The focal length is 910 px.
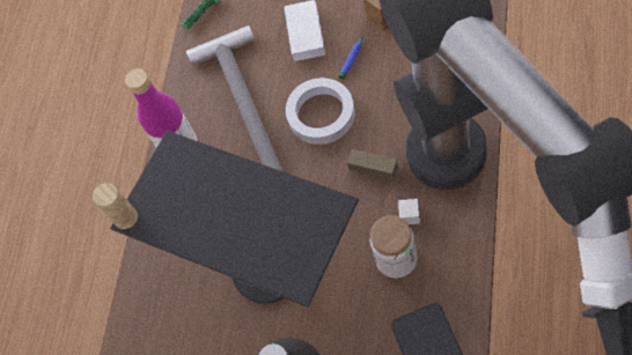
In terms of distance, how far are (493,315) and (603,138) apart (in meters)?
1.270

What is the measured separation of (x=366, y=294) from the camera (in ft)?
4.290

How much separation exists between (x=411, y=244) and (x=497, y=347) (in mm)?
1038

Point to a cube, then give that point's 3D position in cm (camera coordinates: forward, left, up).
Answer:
(409, 211), at (132.3, -13.6, -4.9)

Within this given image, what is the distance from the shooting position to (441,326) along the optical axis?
126.0 centimetres

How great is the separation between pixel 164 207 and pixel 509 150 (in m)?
1.413

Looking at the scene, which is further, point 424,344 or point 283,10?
point 283,10

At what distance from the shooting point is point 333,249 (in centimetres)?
112.0

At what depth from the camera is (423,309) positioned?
127.5 cm

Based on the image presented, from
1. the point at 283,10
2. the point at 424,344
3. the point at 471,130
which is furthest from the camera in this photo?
the point at 283,10

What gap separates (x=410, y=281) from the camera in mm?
1305

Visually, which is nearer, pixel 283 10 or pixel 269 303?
pixel 269 303

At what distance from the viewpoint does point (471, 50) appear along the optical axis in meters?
1.016

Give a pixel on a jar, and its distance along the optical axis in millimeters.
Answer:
[394, 246], 1224 millimeters

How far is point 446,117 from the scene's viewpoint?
1187mm

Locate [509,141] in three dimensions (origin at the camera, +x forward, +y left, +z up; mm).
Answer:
(2412, -519, 96)

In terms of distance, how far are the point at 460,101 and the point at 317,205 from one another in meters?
0.232

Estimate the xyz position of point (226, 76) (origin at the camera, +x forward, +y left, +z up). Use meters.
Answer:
(1.487, 0.144, 0.162)

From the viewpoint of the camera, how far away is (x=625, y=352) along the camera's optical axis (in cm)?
107.3
